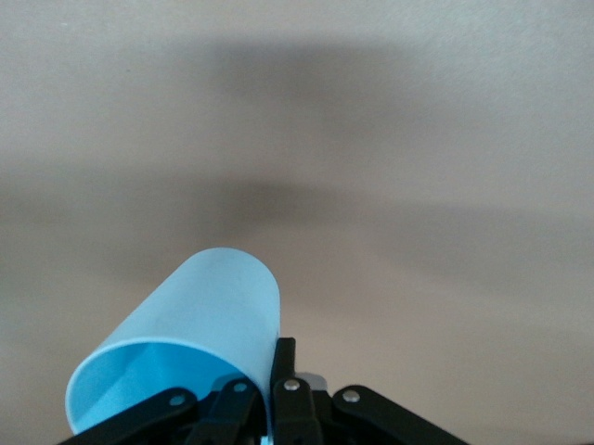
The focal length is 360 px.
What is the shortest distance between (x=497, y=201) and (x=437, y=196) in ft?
0.145

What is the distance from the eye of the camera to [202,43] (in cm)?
26.6

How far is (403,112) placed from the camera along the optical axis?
0.258 metres

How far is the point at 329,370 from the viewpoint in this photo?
15.27 inches

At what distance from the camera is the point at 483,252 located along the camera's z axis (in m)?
0.292

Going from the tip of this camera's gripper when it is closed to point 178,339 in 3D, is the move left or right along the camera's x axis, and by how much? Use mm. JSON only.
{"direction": "left", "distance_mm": 29}

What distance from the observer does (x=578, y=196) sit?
0.257 meters

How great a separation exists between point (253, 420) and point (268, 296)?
0.066 m

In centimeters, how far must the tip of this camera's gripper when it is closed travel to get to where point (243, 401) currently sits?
5.6

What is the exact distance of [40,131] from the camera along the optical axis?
0.332m

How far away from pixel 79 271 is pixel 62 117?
17.6 centimetres

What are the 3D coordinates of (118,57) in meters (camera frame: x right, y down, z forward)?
(-0.145, -0.134, 0.285)

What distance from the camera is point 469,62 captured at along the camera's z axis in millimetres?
235

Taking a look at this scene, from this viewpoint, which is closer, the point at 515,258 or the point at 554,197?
the point at 554,197

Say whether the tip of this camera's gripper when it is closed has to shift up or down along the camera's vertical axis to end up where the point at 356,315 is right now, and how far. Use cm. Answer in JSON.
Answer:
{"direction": "down", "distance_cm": 2.9}

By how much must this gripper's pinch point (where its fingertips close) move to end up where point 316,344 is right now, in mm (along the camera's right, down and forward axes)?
(28, 67, 212)

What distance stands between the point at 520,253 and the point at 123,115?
13.72 inches

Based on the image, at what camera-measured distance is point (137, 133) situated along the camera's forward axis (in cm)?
31.1

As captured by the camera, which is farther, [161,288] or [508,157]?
[508,157]

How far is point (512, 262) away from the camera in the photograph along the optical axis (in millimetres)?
290

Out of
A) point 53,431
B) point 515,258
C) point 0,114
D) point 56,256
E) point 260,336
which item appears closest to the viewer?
point 260,336

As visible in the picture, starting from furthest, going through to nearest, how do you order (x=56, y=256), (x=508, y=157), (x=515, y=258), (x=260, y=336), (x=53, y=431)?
1. (x=53, y=431)
2. (x=56, y=256)
3. (x=515, y=258)
4. (x=508, y=157)
5. (x=260, y=336)

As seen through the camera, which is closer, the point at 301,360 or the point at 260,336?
the point at 260,336

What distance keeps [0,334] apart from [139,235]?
31.7cm

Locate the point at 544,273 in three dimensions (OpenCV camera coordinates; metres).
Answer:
(0.199, 0.041, 0.288)

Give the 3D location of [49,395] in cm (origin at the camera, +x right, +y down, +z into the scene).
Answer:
(-37.7, 25.9, 53.7)

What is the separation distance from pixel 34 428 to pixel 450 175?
74.5 centimetres
